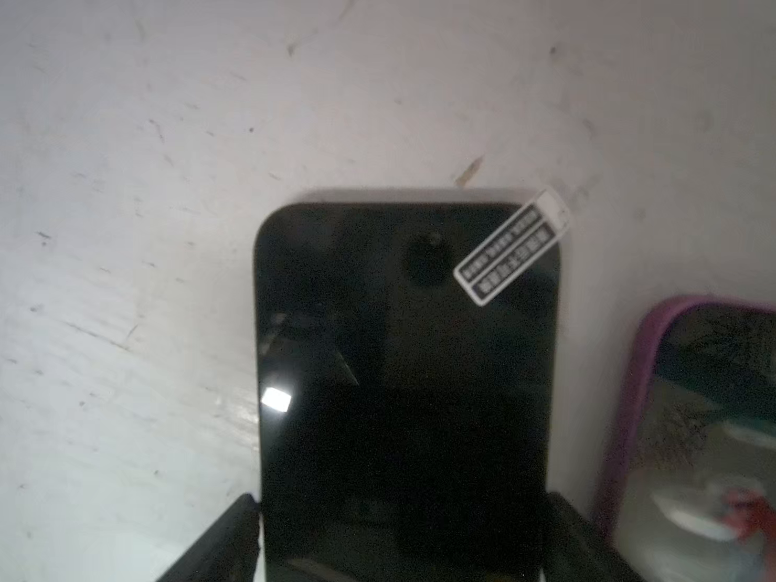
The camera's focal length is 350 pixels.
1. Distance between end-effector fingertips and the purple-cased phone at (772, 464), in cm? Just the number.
9.1
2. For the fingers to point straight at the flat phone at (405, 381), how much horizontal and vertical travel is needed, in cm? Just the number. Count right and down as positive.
[0.1, -3.6]
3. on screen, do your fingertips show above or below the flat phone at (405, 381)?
below
